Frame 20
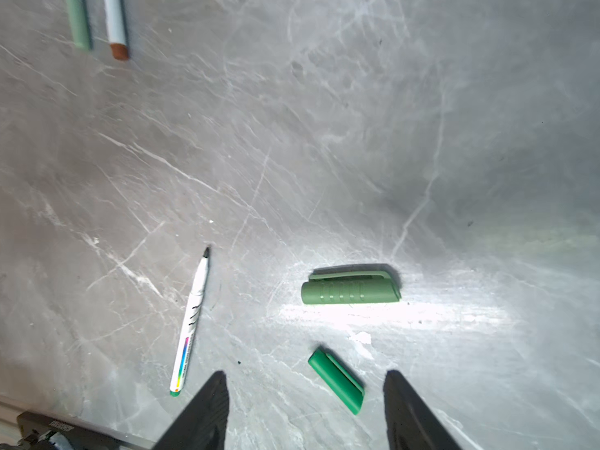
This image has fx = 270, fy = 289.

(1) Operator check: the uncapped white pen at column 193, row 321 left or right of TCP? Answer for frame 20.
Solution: Left
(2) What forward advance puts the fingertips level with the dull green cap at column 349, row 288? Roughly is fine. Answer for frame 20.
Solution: About 7 centimeters
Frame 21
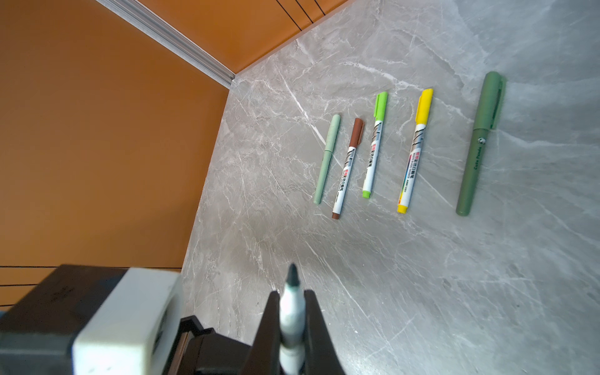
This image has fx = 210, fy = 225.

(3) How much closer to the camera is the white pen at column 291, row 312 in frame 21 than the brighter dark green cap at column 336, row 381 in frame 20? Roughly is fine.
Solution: 10 centimeters
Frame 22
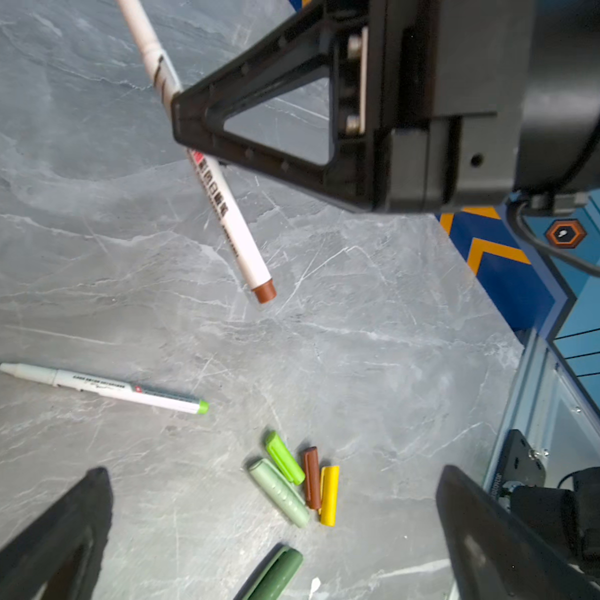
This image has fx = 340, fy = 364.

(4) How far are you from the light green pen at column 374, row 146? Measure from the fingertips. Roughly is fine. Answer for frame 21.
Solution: About 24 centimeters
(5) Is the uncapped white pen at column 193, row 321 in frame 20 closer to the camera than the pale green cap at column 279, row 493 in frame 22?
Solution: Yes
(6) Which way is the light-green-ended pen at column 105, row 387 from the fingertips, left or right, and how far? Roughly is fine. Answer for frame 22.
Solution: Left: 11 centimeters
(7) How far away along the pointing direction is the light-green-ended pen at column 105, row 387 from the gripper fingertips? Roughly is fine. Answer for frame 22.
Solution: About 11 centimeters
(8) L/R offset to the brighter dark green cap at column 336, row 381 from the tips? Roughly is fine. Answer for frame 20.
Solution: Right: 2 centimeters
